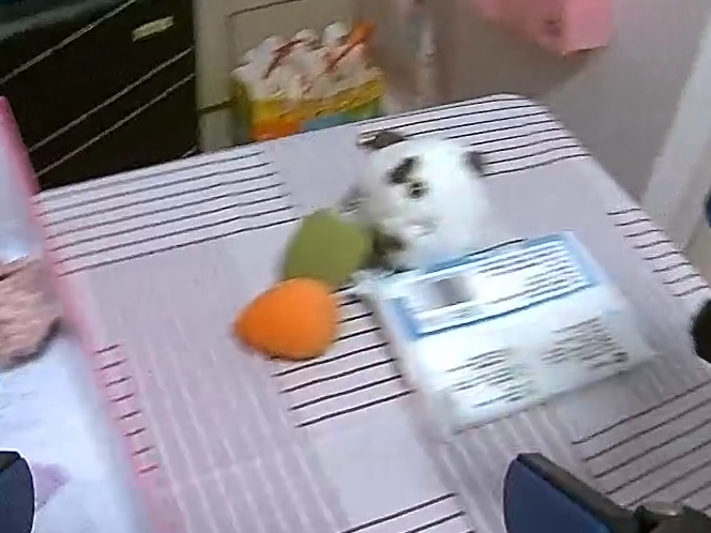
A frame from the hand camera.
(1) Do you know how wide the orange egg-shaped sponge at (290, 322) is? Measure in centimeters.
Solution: Around 5.1 centimeters.
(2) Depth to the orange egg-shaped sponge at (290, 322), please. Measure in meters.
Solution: Around 0.400 meters.
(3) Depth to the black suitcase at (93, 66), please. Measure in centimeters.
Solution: Around 98.6 centimeters.
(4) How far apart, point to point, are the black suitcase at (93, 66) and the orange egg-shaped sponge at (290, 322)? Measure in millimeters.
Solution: Around 692 millimeters.
